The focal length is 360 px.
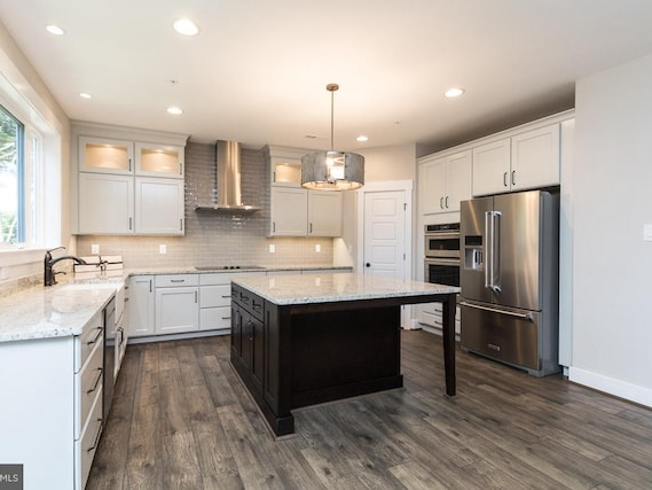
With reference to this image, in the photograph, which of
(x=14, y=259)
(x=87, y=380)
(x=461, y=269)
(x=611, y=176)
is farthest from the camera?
(x=461, y=269)

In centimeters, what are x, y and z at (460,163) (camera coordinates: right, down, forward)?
(160, -98, 438)

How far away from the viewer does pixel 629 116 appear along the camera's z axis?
289cm

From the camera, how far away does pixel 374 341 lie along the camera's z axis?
115 inches

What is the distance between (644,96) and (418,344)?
9.94 feet

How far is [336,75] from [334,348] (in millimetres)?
2225

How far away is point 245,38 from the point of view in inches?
95.8

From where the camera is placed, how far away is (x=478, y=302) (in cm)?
382

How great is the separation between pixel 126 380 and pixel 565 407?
3523mm

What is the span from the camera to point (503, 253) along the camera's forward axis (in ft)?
11.7

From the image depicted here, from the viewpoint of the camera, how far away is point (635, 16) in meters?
2.30

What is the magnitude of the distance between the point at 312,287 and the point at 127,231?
287 centimetres

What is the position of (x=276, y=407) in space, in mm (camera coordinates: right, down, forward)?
(-316, 1036, 2267)

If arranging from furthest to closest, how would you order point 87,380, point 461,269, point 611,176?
1. point 461,269
2. point 611,176
3. point 87,380

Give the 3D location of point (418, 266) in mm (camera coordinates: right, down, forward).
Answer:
(1256, 297, 4940)

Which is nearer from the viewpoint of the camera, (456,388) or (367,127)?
(456,388)

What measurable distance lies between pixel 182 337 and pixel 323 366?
8.14 feet

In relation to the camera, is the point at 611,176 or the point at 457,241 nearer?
the point at 611,176

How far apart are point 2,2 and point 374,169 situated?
13.5 feet

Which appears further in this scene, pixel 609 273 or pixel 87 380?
pixel 609 273

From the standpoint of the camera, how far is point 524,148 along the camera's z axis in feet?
12.0

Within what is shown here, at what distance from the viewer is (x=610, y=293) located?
2.99m

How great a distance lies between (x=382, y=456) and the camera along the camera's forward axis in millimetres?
2061
